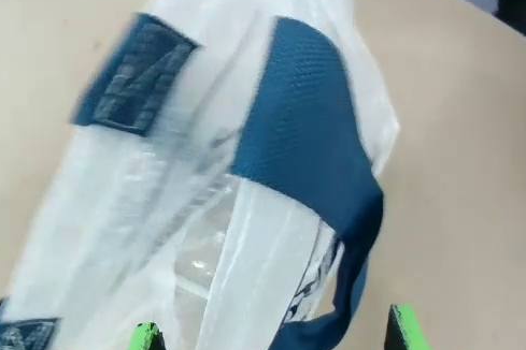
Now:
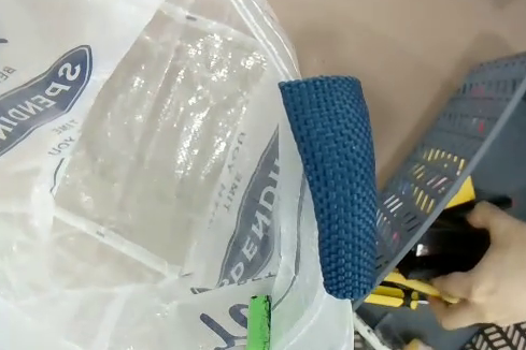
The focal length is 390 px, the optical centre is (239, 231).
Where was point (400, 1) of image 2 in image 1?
[451, 116]
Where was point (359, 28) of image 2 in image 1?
[420, 152]
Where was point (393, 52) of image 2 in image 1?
[452, 168]
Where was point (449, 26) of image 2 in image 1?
[495, 129]
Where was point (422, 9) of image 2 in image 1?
[470, 119]
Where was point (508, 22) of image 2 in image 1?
out of view
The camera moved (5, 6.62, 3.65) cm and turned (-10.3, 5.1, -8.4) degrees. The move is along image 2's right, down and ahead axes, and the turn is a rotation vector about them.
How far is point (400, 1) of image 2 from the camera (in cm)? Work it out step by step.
Match in image 1: (451, 116)
Lens distortion: too large to triangulate
Estimated depth: about 28.7 cm
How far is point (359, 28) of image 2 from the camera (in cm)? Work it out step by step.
Match in image 1: (420, 152)
Lens distortion: too large to triangulate
Estimated depth: about 29.8 cm
